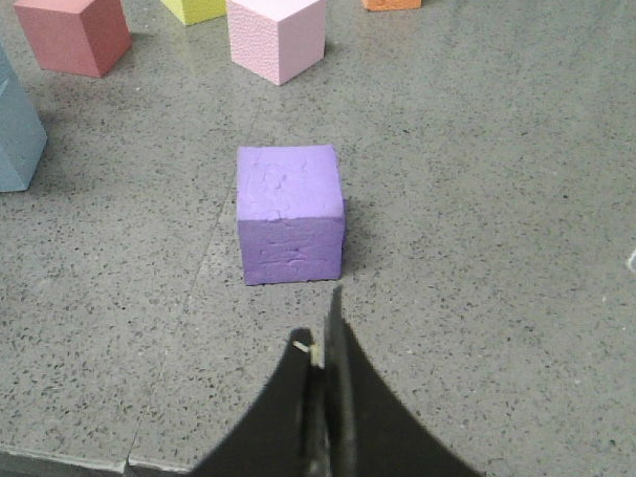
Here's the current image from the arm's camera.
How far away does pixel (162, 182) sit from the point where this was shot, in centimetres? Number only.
37.1

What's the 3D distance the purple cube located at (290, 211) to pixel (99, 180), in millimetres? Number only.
174

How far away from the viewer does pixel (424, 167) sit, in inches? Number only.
15.2

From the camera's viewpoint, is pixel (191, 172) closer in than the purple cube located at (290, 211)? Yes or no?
No

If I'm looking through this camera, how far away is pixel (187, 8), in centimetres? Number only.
50.5

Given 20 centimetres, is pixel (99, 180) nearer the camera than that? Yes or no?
No

